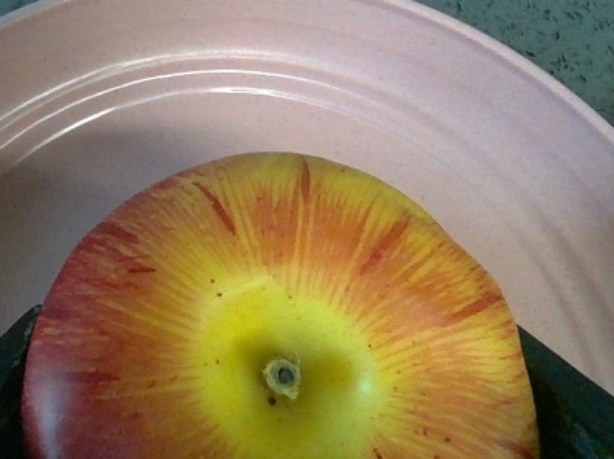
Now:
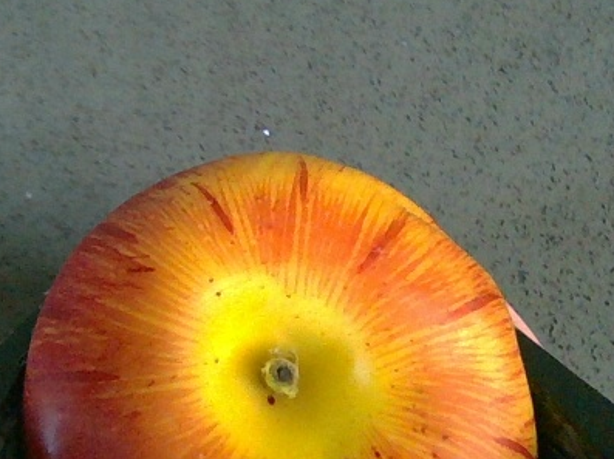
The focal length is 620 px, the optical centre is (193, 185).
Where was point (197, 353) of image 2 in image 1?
moved
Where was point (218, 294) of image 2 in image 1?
moved
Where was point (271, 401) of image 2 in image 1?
moved
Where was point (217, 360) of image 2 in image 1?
moved
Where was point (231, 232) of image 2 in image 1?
moved
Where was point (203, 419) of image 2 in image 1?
moved
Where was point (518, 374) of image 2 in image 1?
on the gripper
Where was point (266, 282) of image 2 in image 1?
moved
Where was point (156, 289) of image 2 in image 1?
moved
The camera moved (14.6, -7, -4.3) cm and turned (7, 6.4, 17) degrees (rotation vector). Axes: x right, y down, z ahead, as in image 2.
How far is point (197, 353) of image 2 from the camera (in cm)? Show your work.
In image 1: it moved, so can't triangulate
Estimated depth ≈ 6.9 cm
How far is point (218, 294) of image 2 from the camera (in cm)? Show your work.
In image 1: it moved, so can't triangulate
Estimated depth ≈ 7.2 cm
